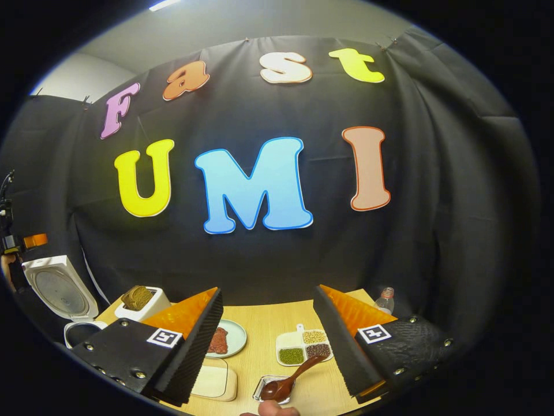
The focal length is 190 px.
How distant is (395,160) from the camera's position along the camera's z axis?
51.1 cm

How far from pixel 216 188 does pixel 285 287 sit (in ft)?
1.382

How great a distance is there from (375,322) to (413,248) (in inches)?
25.78

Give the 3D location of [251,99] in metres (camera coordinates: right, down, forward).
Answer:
(-0.077, -0.405, 0.506)

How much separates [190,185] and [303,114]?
43.4 centimetres

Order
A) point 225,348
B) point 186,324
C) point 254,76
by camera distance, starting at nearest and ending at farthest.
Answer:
point 186,324 < point 225,348 < point 254,76

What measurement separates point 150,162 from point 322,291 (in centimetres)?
66.7

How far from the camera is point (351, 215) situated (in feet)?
1.723

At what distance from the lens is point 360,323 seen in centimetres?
7.7

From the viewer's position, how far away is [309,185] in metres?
0.518

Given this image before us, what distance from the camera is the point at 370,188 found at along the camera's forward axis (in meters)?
0.515

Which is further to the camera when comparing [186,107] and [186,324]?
[186,107]

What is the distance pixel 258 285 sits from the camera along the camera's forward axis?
1.829ft

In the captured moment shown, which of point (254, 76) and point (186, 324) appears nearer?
point (186, 324)

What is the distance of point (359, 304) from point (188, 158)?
59.2 centimetres

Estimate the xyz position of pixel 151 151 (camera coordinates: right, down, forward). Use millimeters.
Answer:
(-436, -232, 510)

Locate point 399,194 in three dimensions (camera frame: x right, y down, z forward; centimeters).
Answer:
(41.2, -5.3, 52.1)

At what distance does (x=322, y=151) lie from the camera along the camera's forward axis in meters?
0.510

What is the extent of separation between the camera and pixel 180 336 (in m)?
0.059

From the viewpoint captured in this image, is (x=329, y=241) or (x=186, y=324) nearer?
(x=186, y=324)

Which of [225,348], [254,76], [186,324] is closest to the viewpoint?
[186,324]

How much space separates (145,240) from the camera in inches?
21.47

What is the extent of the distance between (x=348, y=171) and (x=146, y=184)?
0.669m
